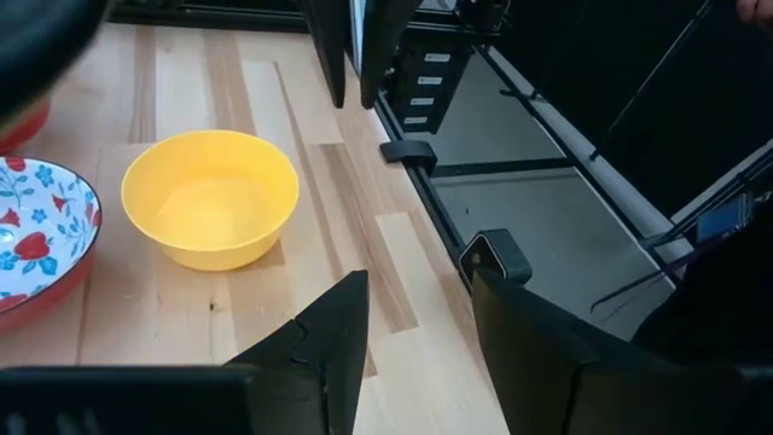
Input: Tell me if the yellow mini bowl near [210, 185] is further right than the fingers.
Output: no
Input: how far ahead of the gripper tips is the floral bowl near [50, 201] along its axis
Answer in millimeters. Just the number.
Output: 151
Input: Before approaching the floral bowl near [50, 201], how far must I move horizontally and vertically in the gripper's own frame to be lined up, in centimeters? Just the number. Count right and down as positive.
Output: (-23.9, 2.1)
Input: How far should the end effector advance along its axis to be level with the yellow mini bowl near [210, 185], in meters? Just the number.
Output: 0.227
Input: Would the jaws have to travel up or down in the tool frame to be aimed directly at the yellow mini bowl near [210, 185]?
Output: down
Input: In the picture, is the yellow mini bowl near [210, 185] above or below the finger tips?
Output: above
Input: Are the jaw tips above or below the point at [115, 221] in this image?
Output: below
